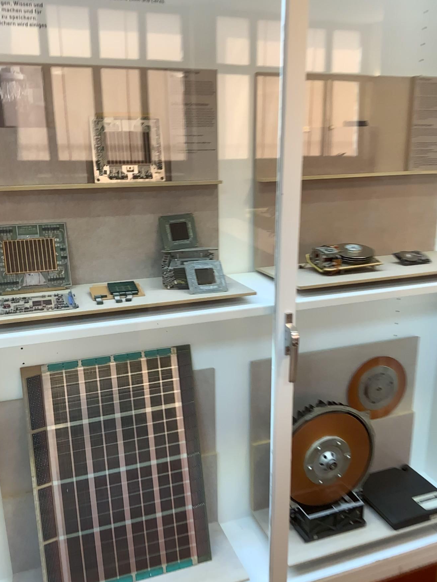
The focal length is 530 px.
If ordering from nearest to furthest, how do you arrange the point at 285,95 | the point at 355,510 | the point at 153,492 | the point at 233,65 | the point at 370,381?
the point at 285,95 → the point at 233,65 → the point at 153,492 → the point at 355,510 → the point at 370,381

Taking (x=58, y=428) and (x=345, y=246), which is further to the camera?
(x=345, y=246)

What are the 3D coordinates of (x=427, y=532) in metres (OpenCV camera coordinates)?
(0.75, 0.87, 1.92)

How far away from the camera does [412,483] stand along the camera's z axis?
2.07 m

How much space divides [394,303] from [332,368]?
341 mm

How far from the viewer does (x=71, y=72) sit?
1421mm

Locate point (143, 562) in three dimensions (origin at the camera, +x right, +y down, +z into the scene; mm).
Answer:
(-238, 862, 1691)

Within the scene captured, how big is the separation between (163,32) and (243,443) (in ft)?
4.49

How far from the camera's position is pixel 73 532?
1631 millimetres

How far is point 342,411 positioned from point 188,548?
27.2 inches

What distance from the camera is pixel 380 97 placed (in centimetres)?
175

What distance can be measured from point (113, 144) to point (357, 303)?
105cm

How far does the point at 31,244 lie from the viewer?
1455 millimetres

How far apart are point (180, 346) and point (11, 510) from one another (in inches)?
29.1

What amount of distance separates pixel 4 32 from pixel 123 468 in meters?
1.28

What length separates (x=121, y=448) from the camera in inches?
66.1

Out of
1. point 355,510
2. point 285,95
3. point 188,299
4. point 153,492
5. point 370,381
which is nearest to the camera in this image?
point 285,95

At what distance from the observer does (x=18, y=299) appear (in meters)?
1.34

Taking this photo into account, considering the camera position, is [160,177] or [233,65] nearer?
[160,177]

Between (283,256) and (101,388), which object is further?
(101,388)

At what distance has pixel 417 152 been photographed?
1828mm

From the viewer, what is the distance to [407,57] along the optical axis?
1748 mm

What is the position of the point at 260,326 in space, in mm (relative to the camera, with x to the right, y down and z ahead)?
(147, 124, 1859)
